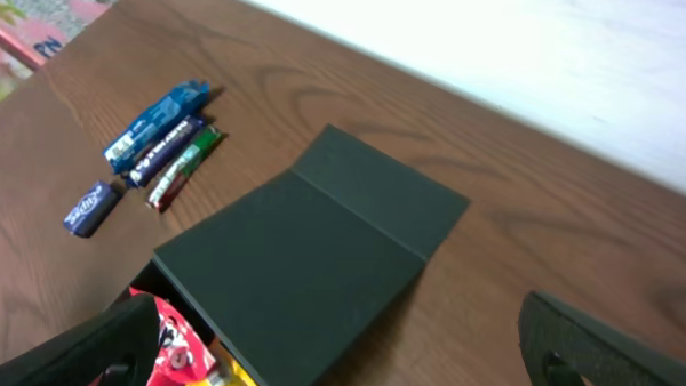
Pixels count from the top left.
Relative to the camera, the point at 607,147 sits at a depth of 368 mm.
Depth comparison of the point at 430,26 and the point at 670,321: the farther is the point at 430,26.
Measured from the camera, the point at 397,366 is 330 mm away.
The 3D distance between the point at 213,41 and the point at 670,321 comes to 689 mm.
The scene depth at the point at 213,41 is 631 mm.
